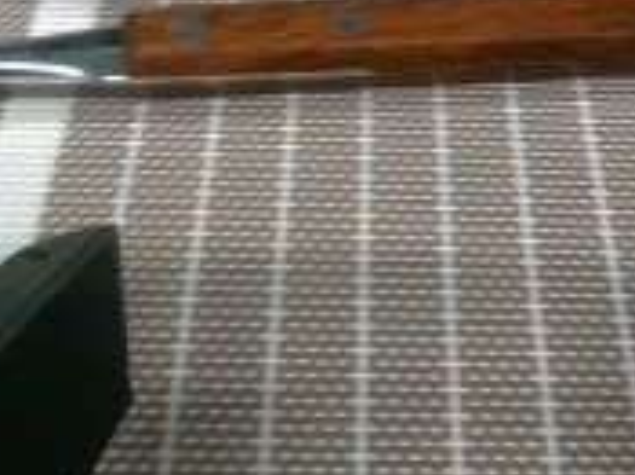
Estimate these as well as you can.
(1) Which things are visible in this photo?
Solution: A wooden-handled utensil, a woven striped surface and a black gripper part
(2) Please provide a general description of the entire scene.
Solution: The photo shows a close view of a woven brown and white surface with pale stripes. A utensil with a riveted wooden handle and a shiny metal part lies across the top. A dark, angular object, likely part of the gripper, appears at the lower left.
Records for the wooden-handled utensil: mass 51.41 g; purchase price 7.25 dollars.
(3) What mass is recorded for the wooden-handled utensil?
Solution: 51.41 g
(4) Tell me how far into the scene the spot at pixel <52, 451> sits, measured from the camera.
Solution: Along the camera's viewing axis, the spot at pixel <52, 451> is 75 mm out.
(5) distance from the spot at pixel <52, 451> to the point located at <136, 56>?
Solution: Measured point to point, the spot at pixel <52, 451> and the point located at <136, 56> are 73 mm apart.
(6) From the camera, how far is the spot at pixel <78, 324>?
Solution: The camera depth at the spot at pixel <78, 324> is 80 mm.
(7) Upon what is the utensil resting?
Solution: The woven striped surface
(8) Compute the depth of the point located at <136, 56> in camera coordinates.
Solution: The estimated depth of the point located at <136, 56> from the camera is 129 mm.
